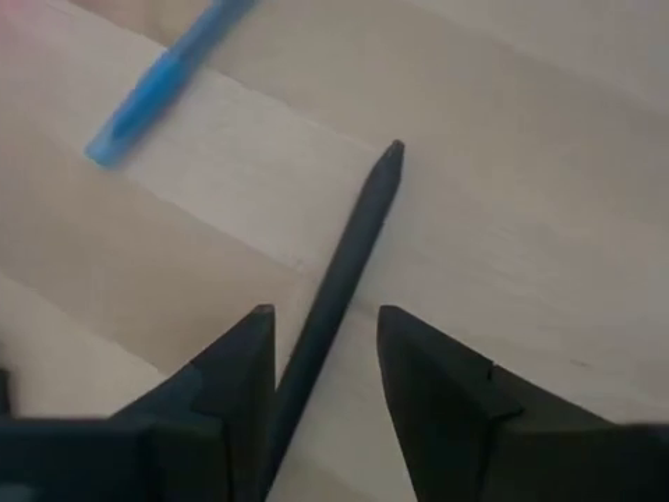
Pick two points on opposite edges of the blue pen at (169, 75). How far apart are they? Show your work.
Physical size ≈ 1.3 cm
Endpoints: (155, 63), (183, 88)
Apparent size = sqrt((183 - 155)^2 + (88 - 63)^2) = 38 px
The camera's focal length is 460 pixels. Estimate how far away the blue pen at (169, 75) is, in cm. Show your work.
Distance = focal length * physical size / apparent size = 460 * 1.3 / 38 = 15.7 cm
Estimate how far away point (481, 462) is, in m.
0.062
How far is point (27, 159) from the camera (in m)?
0.165
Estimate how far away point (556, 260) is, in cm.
14.2
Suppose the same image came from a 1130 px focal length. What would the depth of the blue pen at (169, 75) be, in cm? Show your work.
Distance = focal length * physical size / apparent size = 1130 * 1.3 / 38 = 38.7 cm
